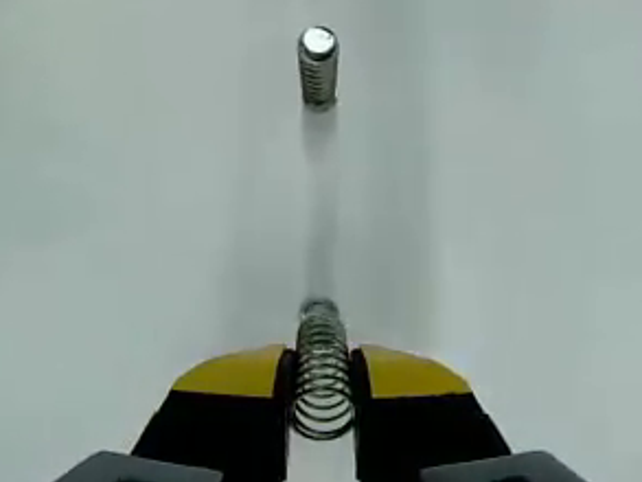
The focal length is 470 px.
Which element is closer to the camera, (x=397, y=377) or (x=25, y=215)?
(x=397, y=377)

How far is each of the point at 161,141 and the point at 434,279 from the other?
0.475ft

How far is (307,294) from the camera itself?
0.682 feet

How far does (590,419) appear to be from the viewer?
0.673 feet

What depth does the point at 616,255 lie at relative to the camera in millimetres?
210

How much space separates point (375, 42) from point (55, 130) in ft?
0.57

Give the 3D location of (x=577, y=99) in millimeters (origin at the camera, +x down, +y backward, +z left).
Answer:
(-70, -214, -139)

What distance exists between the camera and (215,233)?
20.9cm

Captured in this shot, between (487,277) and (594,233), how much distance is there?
65mm

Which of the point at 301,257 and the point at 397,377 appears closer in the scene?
the point at 397,377

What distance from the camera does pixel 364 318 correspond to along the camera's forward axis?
0.21 m

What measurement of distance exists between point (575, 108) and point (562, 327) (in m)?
0.11

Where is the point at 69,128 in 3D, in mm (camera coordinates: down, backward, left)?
(-54, -211, 132)

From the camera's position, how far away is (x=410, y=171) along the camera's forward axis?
211mm

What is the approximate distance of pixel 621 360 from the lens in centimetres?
20.7

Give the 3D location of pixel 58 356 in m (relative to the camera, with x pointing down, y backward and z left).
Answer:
(0.064, -0.205, 0.131)

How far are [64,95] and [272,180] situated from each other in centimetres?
12.4

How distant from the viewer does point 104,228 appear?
0.21 metres

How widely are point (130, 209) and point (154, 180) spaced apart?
0.02 metres

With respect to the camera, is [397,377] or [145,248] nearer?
[397,377]

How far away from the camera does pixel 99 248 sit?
0.21m
